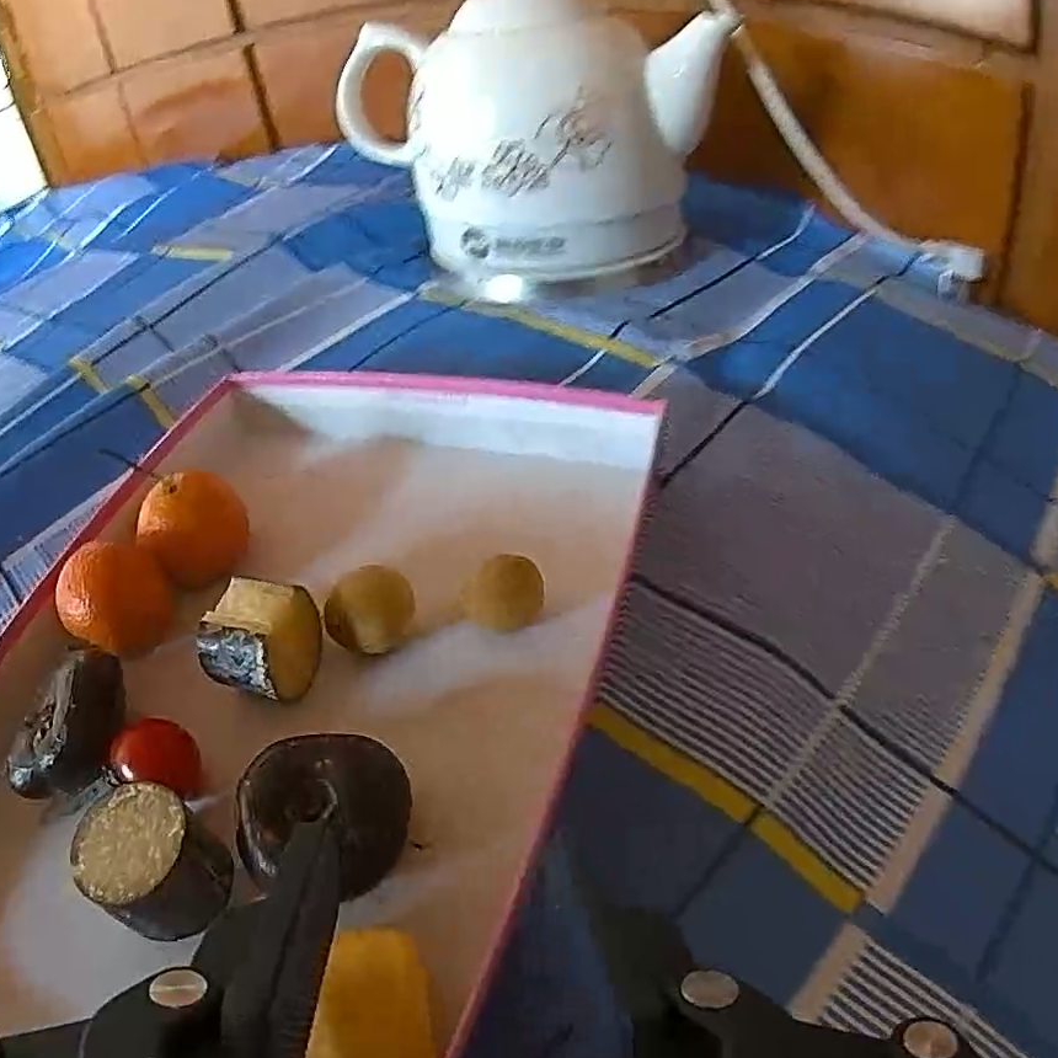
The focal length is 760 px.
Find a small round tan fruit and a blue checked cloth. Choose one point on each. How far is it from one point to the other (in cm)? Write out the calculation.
Small round tan fruit: at (372, 608), depth ≈ 21.0 cm
Blue checked cloth: at (1000, 707), depth ≈ 18.5 cm
Gap in the image plane ≈ 19.3 cm
Depth gap = 21.0 − 18.5 = 2.5 cm
Straight-line distance = √(gap in the image plane² + depth gap²) = √(19.3² + 2.5²) = 19.5 cm
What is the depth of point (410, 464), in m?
0.284
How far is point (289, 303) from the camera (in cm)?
39.7
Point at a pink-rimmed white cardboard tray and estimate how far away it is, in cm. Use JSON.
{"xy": [420, 474], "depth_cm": 27.9}
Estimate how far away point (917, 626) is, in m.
0.207
